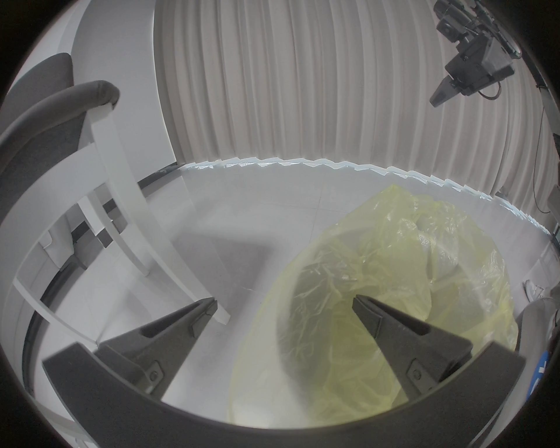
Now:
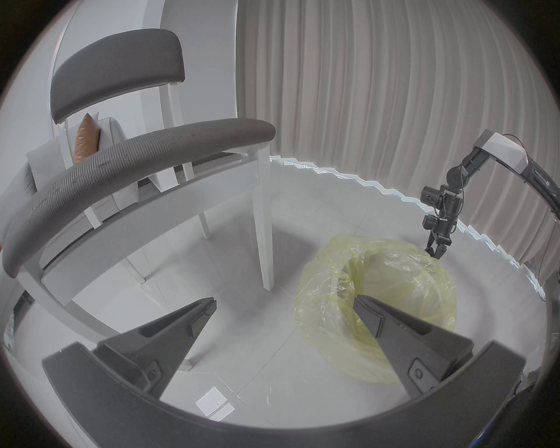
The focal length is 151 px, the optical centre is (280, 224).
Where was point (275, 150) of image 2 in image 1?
[214, 154]
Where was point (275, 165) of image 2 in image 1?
[216, 171]
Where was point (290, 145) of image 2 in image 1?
[228, 145]
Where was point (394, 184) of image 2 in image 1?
[343, 156]
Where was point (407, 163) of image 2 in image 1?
[352, 132]
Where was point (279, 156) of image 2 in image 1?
[220, 160]
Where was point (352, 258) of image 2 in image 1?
[309, 260]
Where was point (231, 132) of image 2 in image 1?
moved
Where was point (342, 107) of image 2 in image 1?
[271, 91]
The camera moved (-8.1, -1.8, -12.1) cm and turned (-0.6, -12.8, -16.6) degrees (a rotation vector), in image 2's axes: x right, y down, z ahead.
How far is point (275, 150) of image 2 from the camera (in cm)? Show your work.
Same point in image 1: (214, 154)
Lens distortion: too large to triangulate
Depth ≈ 161.0 cm
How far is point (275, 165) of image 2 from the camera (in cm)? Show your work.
Same point in image 1: (216, 171)
Lens distortion: small
Without the rotation = (216, 171) rotated by (0.6, 12.8, 16.6) degrees = (269, 162)
Disparity in x = 269 − 275 = -6 px, too small to triangulate
Depth ≈ 148.9 cm
